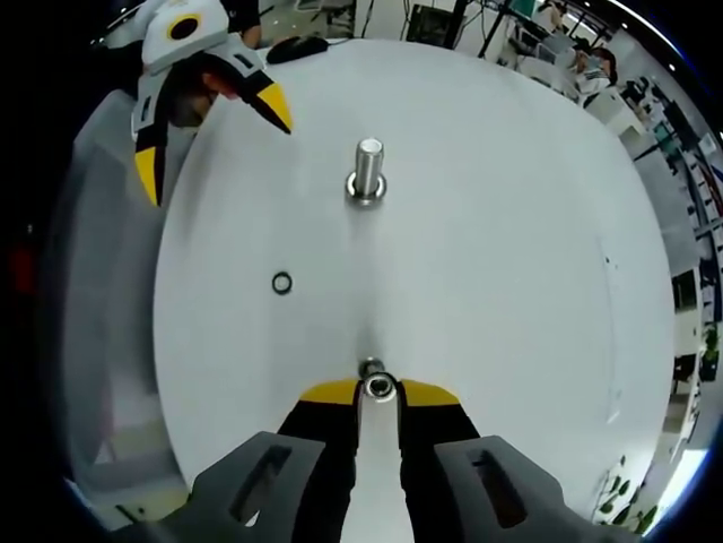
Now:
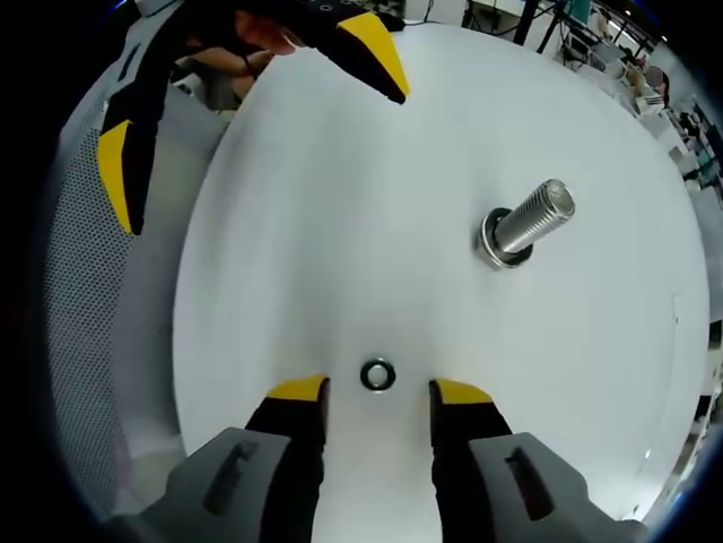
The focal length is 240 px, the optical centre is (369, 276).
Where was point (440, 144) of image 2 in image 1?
[334, 139]
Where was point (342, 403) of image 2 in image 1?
[266, 308]
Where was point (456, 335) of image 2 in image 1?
[339, 255]
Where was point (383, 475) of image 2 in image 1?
[300, 371]
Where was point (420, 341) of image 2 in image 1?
[314, 260]
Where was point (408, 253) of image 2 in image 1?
[305, 208]
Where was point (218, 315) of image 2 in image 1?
[190, 264]
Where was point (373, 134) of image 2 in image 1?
[289, 139]
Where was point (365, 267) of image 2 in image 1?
[279, 219]
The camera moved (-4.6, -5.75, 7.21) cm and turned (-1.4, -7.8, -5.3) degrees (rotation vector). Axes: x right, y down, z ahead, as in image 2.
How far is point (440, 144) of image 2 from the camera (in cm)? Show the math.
Match in image 1: (334, 139)
Lens distortion: too large to triangulate
Depth ≈ 15.4 cm
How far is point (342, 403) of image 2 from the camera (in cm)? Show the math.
Match in image 1: (266, 308)
Lens distortion: too large to triangulate
Depth ≈ 12.3 cm
